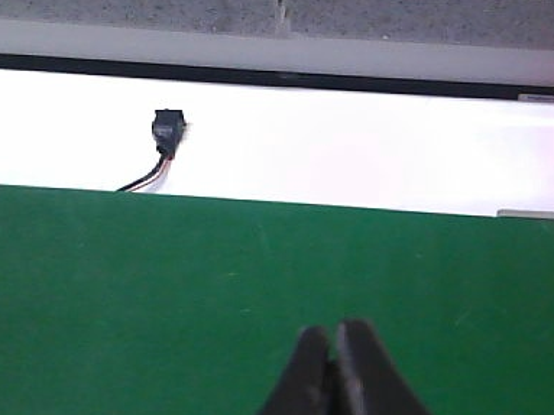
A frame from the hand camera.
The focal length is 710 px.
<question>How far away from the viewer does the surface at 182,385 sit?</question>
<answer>About 12.8 inches.</answer>
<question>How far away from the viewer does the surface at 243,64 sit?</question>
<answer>About 22.0 inches.</answer>
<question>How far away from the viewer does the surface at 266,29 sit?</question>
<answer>About 19.9 inches.</answer>
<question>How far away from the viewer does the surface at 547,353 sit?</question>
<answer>About 12.4 inches.</answer>
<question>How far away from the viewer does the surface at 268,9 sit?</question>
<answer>About 19.3 inches.</answer>
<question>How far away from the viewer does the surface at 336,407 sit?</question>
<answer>About 3.7 inches.</answer>
